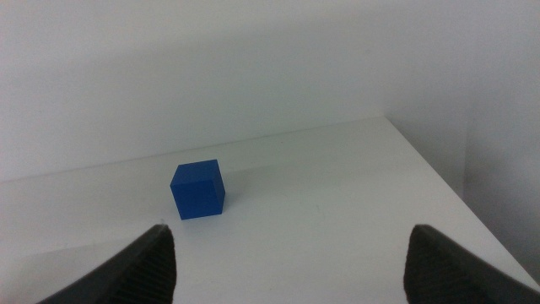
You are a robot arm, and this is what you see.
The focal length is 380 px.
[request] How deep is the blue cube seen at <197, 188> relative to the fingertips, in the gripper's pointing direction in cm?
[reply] 30.2
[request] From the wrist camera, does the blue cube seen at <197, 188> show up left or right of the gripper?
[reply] left
